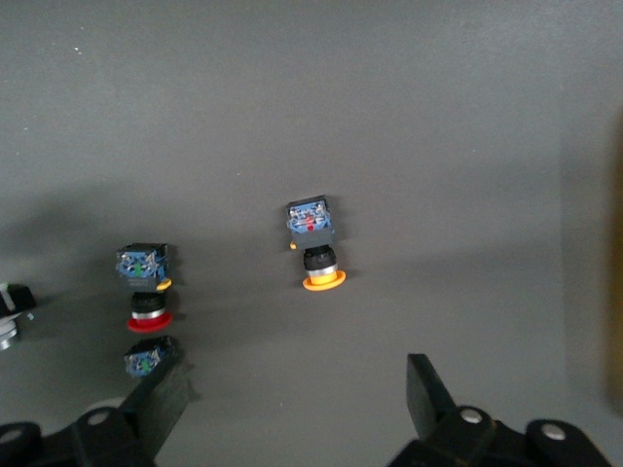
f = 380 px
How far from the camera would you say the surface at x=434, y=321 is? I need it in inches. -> Around 14.5 in.
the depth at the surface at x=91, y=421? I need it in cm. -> Around 10.4 cm.
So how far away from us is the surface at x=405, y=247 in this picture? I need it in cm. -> Around 34.8 cm.
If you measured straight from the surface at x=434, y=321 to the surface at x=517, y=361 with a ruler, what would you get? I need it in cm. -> Around 9.7 cm.
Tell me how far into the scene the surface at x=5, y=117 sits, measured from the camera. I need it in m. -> Around 0.326 m.
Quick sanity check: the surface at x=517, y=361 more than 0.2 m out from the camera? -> Yes.
